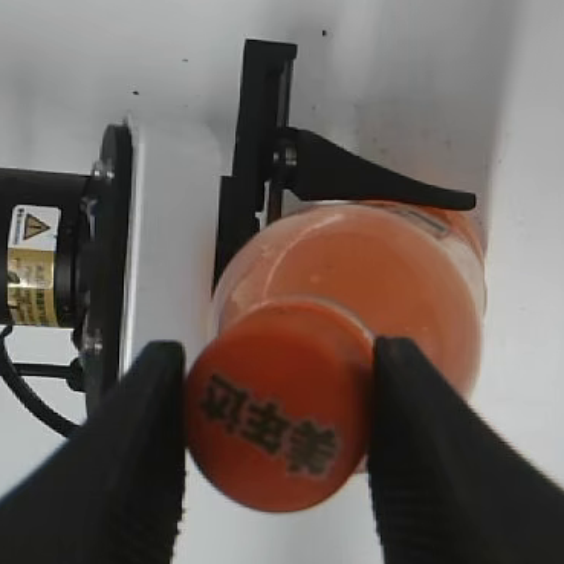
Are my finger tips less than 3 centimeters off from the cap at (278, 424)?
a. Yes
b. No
a. Yes

